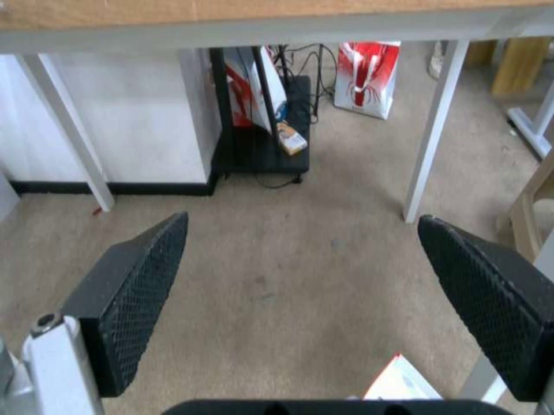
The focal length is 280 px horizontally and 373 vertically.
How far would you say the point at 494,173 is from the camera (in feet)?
3.917

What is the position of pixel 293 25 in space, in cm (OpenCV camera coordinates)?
(1.0, -9.0, 18.4)

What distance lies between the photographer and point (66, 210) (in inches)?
46.03

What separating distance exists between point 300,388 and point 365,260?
0.397 meters

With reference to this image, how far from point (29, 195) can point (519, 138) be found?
2.275 m

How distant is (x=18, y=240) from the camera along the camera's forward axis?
108.3cm

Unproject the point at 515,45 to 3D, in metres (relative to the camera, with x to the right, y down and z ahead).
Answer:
(1.240, -0.641, 1.461)

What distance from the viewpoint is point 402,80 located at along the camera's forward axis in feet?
5.618

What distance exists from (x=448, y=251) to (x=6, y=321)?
1235 mm

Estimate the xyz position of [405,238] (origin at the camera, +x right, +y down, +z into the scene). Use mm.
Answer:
(456, 82, 1003)

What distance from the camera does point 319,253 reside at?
981 mm

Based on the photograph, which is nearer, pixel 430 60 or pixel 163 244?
pixel 163 244

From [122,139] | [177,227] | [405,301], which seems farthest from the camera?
[122,139]

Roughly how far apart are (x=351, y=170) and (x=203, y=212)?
643 mm

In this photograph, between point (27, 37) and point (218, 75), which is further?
point (218, 75)

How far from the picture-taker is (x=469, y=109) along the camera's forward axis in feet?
4.913

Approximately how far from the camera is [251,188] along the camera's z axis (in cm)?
118.9

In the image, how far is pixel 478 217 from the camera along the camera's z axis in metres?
1.046

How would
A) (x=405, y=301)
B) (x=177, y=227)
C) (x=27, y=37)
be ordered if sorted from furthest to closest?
1. (x=405, y=301)
2. (x=27, y=37)
3. (x=177, y=227)

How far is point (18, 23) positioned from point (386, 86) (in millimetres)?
1421

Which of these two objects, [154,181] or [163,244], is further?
[154,181]

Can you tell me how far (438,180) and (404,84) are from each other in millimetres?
710

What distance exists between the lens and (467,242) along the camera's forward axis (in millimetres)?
94
